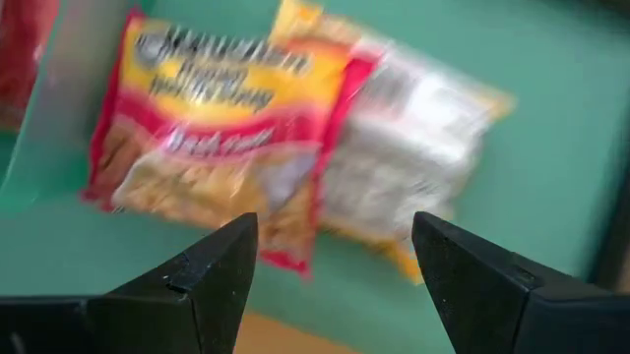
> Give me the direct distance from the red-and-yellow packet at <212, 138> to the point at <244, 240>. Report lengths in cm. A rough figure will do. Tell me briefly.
Roughly 7 cm in a straight line.
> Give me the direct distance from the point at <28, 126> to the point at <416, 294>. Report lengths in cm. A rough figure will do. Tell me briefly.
Roughly 24 cm in a straight line.
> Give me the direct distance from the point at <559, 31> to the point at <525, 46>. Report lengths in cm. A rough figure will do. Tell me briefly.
Roughly 3 cm in a straight line.
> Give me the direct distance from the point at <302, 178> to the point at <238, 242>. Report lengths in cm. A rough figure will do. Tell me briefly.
Roughly 7 cm in a straight line.
